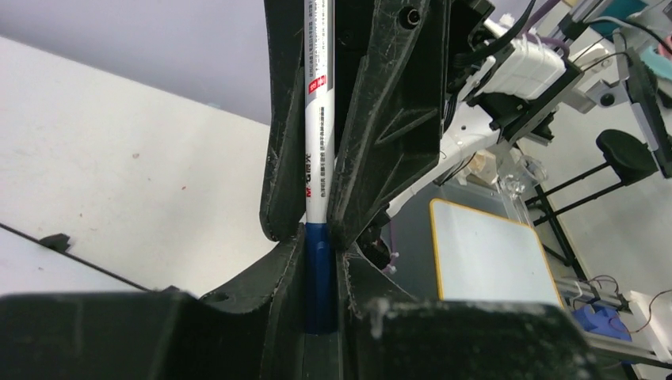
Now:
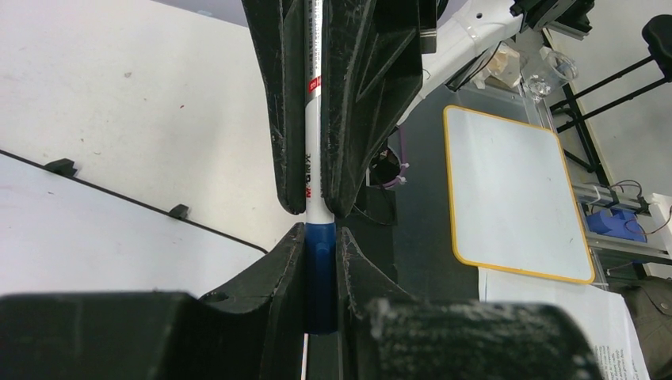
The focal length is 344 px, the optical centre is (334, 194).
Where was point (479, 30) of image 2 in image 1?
[464, 139]
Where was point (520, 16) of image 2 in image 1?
[497, 130]
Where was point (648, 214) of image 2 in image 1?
[629, 311]
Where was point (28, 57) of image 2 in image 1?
[44, 135]
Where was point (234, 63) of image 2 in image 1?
[237, 151]
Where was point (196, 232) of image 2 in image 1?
hidden
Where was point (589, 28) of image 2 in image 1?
[551, 136]
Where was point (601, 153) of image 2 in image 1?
[575, 248]
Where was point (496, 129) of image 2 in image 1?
[479, 223]
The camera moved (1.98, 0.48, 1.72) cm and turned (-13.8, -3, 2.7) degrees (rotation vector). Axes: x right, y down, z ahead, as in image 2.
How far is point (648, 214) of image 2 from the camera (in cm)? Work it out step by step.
Same point in image 1: (629, 311)
Lens distortion: small
Corrected for the turn = (629, 311) rotated by (13.8, 3, -2.7) degrees = (650, 213)
Disparity in x = 650 − 648 = 2 px, too small to triangulate
Depth by eye ≈ 77.5 cm
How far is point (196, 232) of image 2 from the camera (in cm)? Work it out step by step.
Same point in image 1: hidden, so can't triangulate
Depth by eye ≈ 43.6 cm
